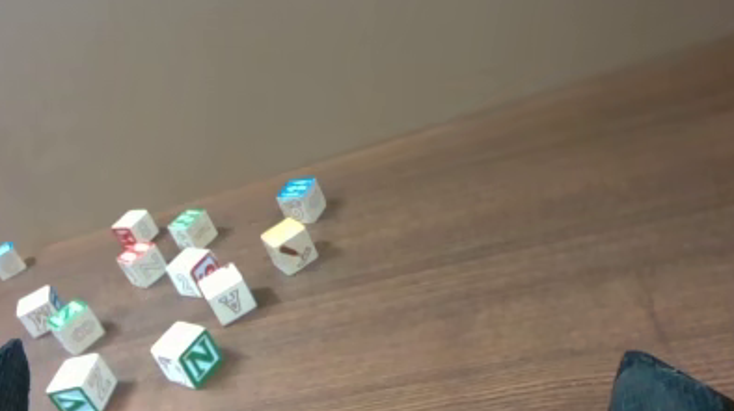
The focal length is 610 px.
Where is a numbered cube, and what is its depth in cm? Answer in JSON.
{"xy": [187, 354], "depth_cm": 40.2}
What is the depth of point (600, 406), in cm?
28.2
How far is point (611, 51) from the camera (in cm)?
56.9
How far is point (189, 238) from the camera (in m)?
0.570
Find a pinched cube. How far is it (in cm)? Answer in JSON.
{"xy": [285, 240], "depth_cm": 47.1}
